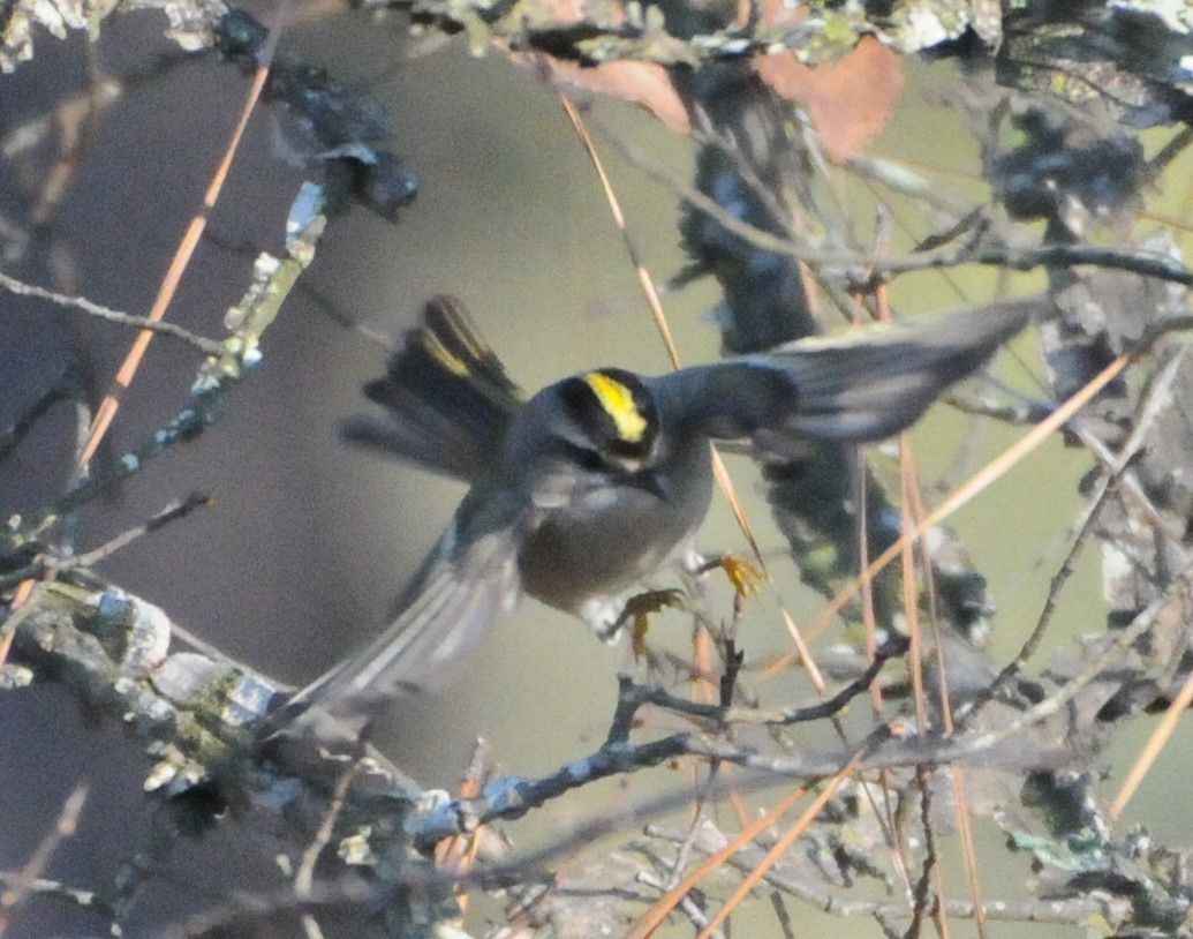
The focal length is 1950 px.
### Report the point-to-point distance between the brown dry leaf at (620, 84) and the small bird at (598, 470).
7.1 cm

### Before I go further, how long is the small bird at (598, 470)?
15.6 cm

